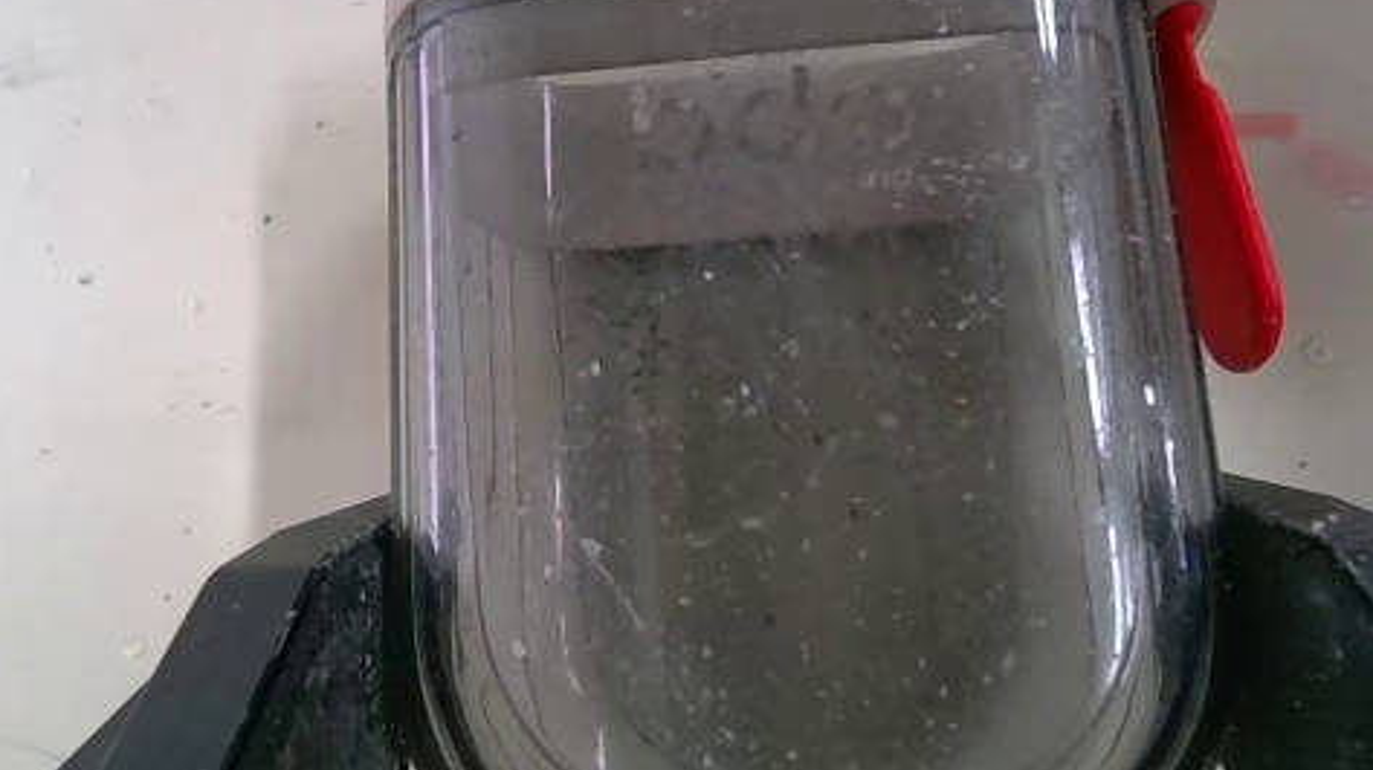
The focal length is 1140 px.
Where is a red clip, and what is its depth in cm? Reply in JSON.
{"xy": [1235, 282], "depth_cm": 9.2}
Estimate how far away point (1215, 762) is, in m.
0.088
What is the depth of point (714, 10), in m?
0.089
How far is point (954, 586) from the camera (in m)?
0.084
